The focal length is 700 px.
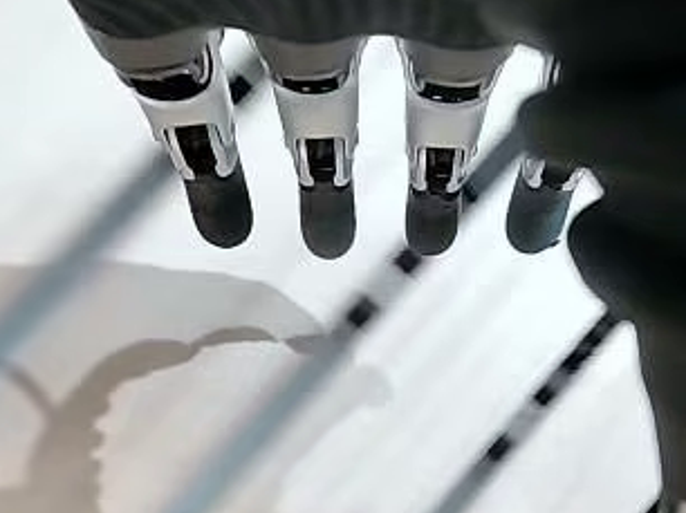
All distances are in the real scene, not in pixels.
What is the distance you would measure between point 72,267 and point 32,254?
1.2cm

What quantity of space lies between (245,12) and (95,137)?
6.20 inches

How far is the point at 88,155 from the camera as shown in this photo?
227mm

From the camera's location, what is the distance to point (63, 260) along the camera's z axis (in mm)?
220

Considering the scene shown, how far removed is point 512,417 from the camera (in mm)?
255

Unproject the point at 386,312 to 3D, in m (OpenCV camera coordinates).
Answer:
(0.015, 0.019, 0.243)

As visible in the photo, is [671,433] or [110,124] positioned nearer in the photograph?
[671,433]

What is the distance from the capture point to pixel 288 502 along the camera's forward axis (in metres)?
0.234

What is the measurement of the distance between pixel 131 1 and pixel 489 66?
0.064 metres

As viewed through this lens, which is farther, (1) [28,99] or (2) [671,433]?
(1) [28,99]

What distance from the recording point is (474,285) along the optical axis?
0.251 meters

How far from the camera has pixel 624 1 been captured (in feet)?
0.168

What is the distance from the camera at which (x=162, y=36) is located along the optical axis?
0.332 feet

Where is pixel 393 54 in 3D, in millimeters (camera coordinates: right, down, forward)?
(17, -63, 243)

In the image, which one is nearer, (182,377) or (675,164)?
(675,164)

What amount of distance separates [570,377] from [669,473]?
205mm

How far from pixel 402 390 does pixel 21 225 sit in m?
0.131

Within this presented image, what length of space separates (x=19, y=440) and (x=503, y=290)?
166mm

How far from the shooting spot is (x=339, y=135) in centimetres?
15.1

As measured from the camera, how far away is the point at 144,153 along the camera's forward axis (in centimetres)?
23.1

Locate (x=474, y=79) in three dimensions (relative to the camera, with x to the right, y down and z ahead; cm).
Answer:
(2.3, -3.0, 13.1)
